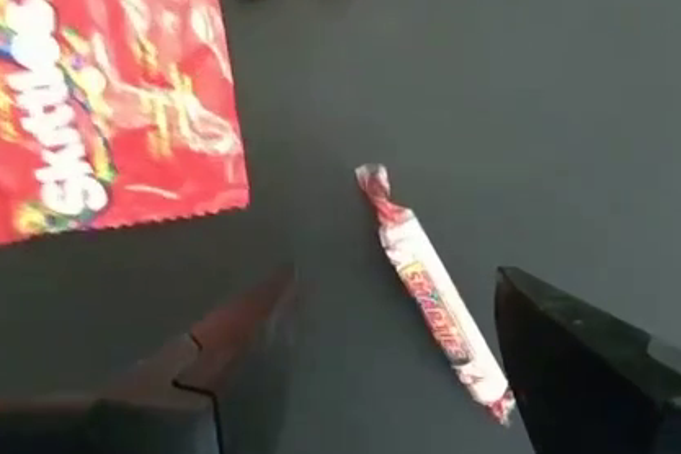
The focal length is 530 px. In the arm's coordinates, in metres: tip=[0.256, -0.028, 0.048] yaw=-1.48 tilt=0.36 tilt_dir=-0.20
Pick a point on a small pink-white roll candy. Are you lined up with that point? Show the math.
Small pink-white roll candy: at (436, 289)
Spot straight below the gripper: (368, 257)
Error right in the image ~ 0.018 m
Error up in the image ~ -0.008 m
Image right, in the arm's axes = (cos(yaw), sin(yaw)) = (cos(-1.48), sin(-1.48)) = (0.091, -0.996)
Image up, in the arm's axes = (-sin(yaw), cos(yaw)) = (0.996, 0.091)
Move = error right * image right + error up * image up = 0.018 * (0.091, -0.996) + (-0.008) * (0.996, 0.091) = (-0.006, -0.019) m
New position = tip + move = (0.256, -0.028) + (-0.006, -0.019) = (0.250, -0.047) m
Length of the move = sqrt((-0.006)**2 + (-0.019)**2) = 0.01992 m
Lined up (within 0.02 m)? 0.01992 < 0.02, so yes
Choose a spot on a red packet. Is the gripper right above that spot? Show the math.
Red packet: at (77, 66)
Spot straight below the gripper: (368, 257)
Error right in the image ~ -0.080 m
Error up in the image ~ 0.054 m
Image right, in the arm's axes = (cos(yaw), sin(yaw)) = (cos(-1.48), sin(-1.48)) = (0.091, -0.996)
Image up, in the arm's axes = (-sin(yaw), cos(yaw)) = (0.996, 0.091)
Move = error right * image right + error up * image up = -0.080 * (0.091, -0.996) + 0.054 * (0.996, 0.091) = (0.047, 0.085) m
New position = tip + move = (0.256, -0.028) + (0.047, 0.085) = (0.303, 0.057) m
Length of the move = sqrt(0.047**2 + 0.085**2) = 0.097 m
Lined up (within 0.02 m)? 0.097 >= 0.02, so no
